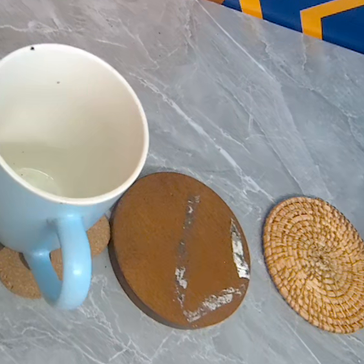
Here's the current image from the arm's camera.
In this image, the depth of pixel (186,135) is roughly 38.8 centimeters.
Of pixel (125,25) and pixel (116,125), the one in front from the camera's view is pixel (116,125).
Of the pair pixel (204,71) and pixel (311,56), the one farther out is pixel (311,56).
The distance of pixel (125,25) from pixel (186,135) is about 11.7 centimeters.
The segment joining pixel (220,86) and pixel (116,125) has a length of 21.8 centimeters.
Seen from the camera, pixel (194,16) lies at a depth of 46.4 centimeters.
